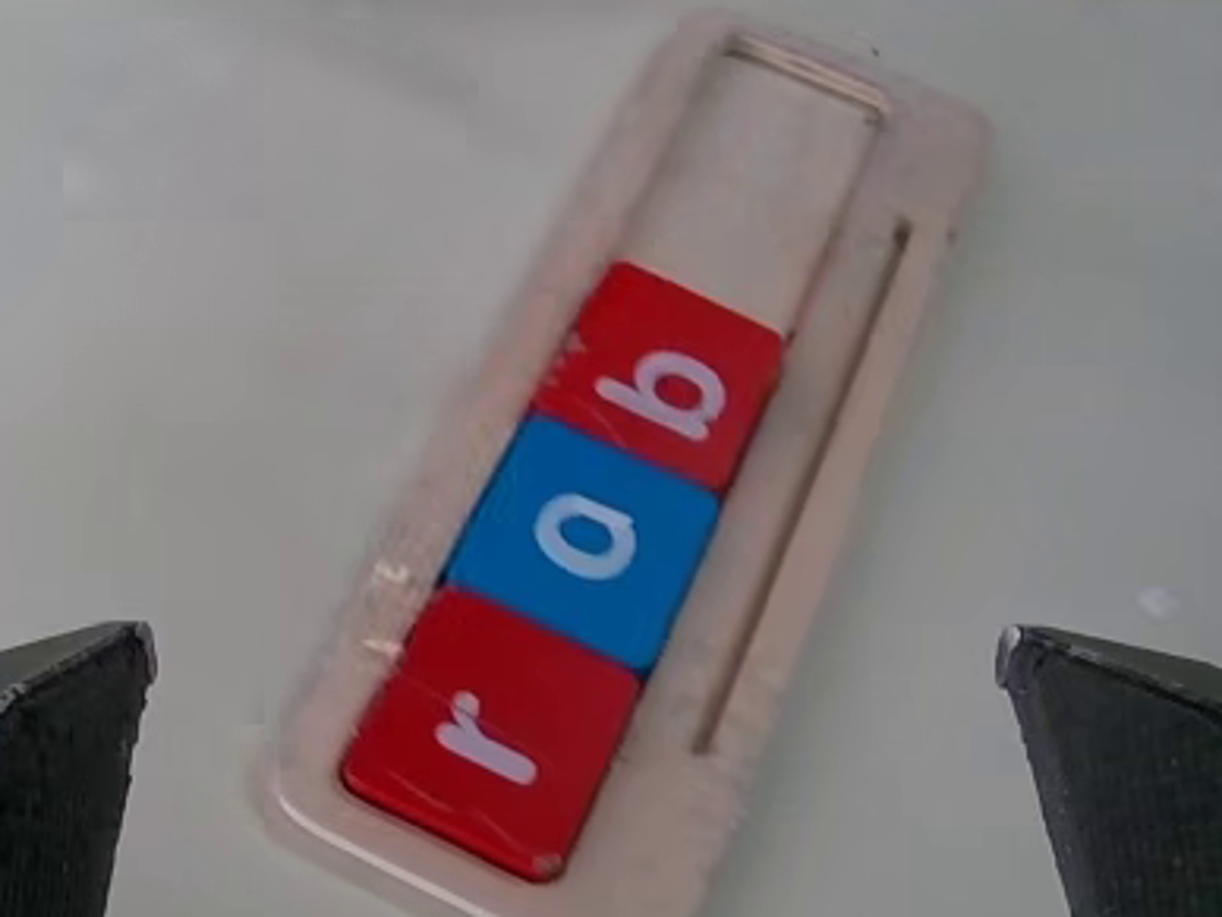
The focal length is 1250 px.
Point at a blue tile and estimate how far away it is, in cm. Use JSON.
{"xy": [581, 540], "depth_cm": 17.3}
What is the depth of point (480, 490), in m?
0.179
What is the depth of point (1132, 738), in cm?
8.3
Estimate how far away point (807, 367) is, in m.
0.194
